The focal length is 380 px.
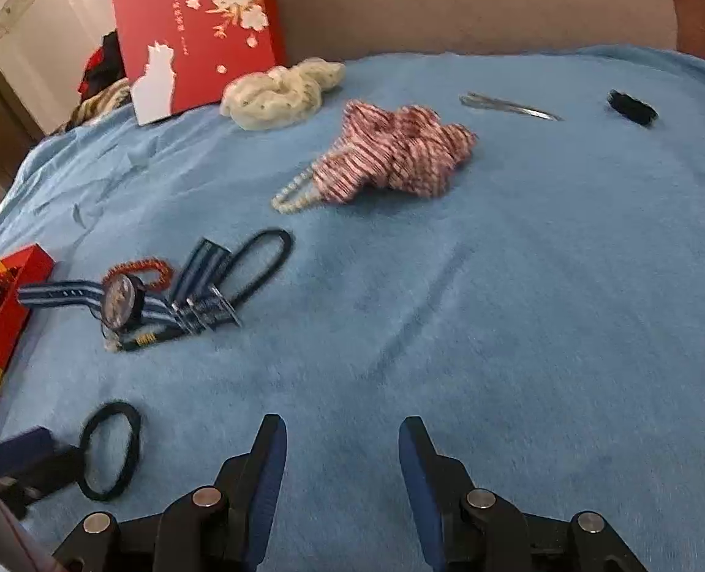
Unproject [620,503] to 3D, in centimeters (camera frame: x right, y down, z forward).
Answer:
(10.1, 7.6, 9.5)

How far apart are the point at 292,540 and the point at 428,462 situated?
72 millimetres

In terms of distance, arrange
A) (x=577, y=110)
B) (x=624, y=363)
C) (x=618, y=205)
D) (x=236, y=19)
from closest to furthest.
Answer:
1. (x=624, y=363)
2. (x=618, y=205)
3. (x=577, y=110)
4. (x=236, y=19)

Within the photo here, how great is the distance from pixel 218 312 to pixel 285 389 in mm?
60

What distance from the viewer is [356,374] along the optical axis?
157mm

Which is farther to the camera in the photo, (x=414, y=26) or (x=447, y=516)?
(x=414, y=26)

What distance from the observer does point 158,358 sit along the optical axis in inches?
7.40

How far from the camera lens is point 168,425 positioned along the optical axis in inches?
6.33

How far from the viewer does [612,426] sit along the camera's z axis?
4.50 inches

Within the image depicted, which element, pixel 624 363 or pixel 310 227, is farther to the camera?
pixel 310 227

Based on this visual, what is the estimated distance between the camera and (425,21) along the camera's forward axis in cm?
38.6

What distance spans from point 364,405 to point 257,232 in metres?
0.13

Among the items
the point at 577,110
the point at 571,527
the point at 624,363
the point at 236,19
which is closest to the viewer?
the point at 571,527

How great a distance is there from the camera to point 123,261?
25.1 cm

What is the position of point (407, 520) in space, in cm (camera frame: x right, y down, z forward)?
(2.0, 8.3, 11.5)

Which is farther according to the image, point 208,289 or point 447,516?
point 208,289

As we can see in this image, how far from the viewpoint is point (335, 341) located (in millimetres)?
169

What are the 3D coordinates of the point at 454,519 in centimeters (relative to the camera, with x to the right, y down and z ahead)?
(2.2, 4.9, 6.6)

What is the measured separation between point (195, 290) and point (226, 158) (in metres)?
0.15

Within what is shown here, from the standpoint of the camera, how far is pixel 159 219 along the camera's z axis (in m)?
0.27

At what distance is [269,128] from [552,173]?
241 millimetres

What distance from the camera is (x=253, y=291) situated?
199mm

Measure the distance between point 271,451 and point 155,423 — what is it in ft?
0.35
